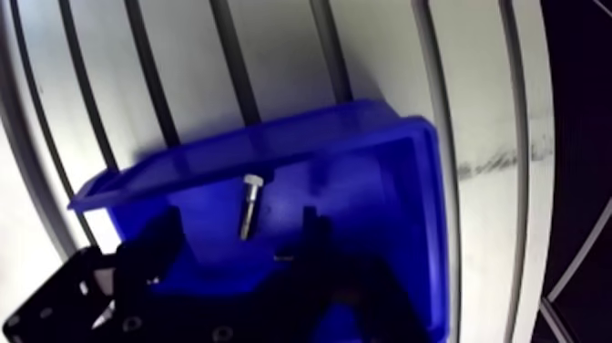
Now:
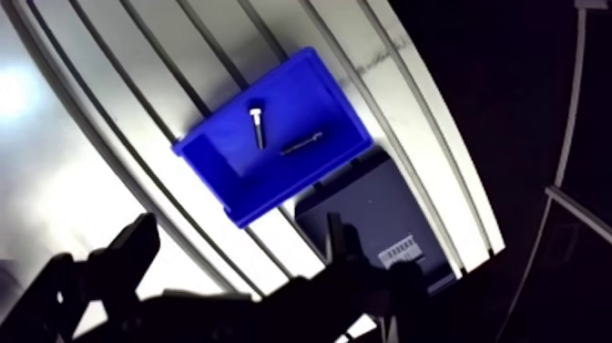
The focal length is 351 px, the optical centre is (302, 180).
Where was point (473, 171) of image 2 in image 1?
out of view
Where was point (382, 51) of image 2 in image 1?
[509, 152]
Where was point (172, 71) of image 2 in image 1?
[140, 47]
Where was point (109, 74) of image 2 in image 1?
[51, 19]
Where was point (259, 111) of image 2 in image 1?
[260, 183]
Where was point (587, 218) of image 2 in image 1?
out of view
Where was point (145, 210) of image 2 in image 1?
[52, 244]
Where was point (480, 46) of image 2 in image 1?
hidden
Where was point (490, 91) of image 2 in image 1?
hidden
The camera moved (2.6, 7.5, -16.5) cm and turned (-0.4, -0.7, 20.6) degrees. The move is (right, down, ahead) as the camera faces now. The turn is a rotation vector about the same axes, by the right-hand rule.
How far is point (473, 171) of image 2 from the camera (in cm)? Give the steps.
In image 1: out of view, so can't triangulate
Depth ≈ 40.0 cm
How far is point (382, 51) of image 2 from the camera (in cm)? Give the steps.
In image 1: (509, 152)
Lens distortion: too large to triangulate
Depth ≈ 34.1 cm
